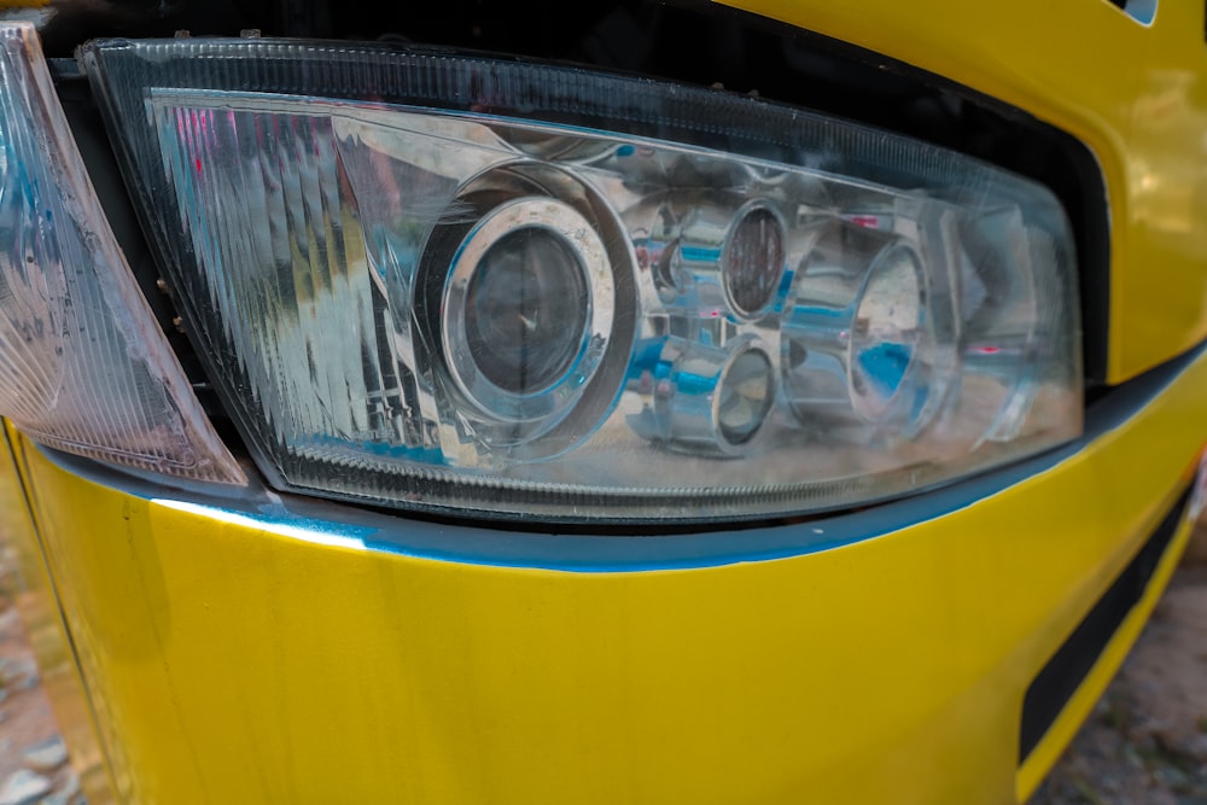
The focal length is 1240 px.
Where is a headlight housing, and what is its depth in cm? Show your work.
Position in the image: (583, 286)
Opposite edges: (141, 206), (1076, 366)
Size in pixels = √((1076 − 141)² + (366 − 206)²) = 949 px
True size ≈ 60.0 cm
Depth = focal length × true size / size in pixels = 1240 × 60.0 / 949 = 78.4 cm
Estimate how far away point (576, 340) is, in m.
0.790
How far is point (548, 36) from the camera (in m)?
0.850
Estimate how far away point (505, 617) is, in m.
0.715
